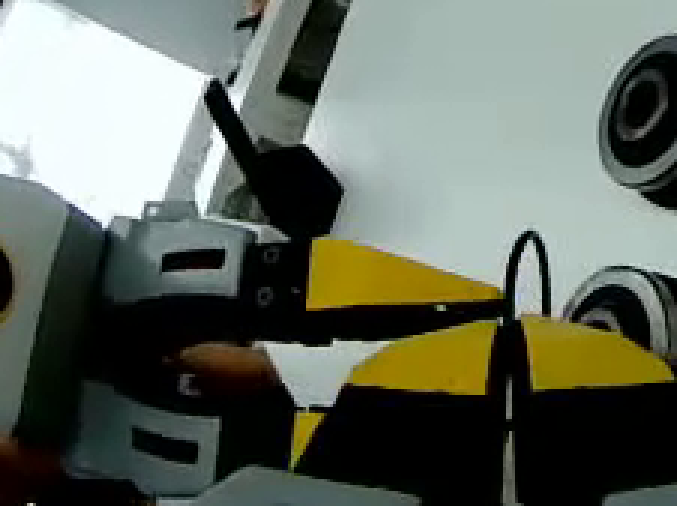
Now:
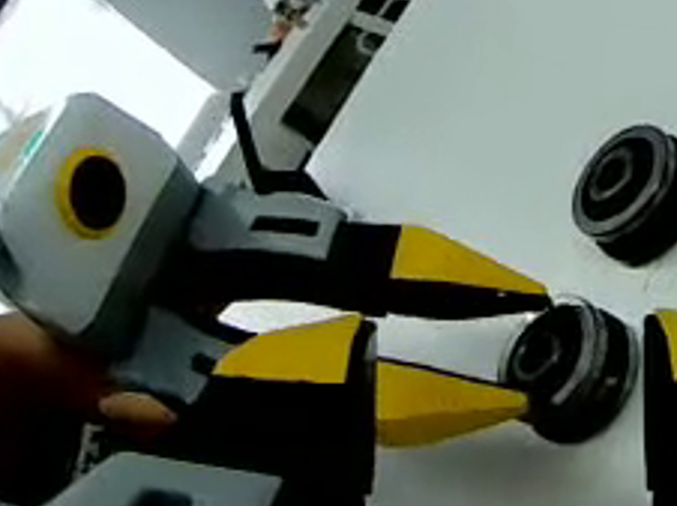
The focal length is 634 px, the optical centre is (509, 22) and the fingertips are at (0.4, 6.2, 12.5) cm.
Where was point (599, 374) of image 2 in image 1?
out of view
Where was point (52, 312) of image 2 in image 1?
out of view
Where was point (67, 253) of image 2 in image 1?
out of view
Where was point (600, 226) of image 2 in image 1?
[642, 171]
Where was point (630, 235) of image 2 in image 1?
out of view
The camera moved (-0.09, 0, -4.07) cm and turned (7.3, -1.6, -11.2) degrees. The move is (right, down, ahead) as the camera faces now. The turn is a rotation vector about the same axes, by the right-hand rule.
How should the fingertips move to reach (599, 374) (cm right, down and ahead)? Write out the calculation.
Match in image 1: out of view, so can't triangulate
Depth by eye ≈ 15.0 cm
Right of the camera ≈ 2.4 cm
Down from the camera ≈ 9.4 cm
Offset = (right, down, depth) - fingertips = (2.4, 9.4, 15.0) - (0.4, 6.2, 12.5) = (2.0, 3.2, 2.5) cm
If I closed now, would that point be between the fingertips? no
